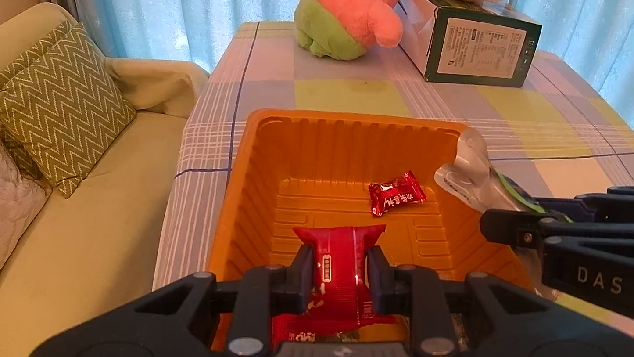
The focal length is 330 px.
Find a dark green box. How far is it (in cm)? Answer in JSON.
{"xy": [478, 49], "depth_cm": 45.9}
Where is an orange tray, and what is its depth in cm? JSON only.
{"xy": [246, 177], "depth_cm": 23.8}
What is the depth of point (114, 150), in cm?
78.7
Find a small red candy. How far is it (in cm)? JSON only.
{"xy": [397, 194], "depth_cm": 30.5}
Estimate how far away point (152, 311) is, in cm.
7.1
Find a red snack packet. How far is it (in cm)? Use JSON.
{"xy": [338, 269], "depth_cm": 13.9}
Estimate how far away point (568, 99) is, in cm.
52.6
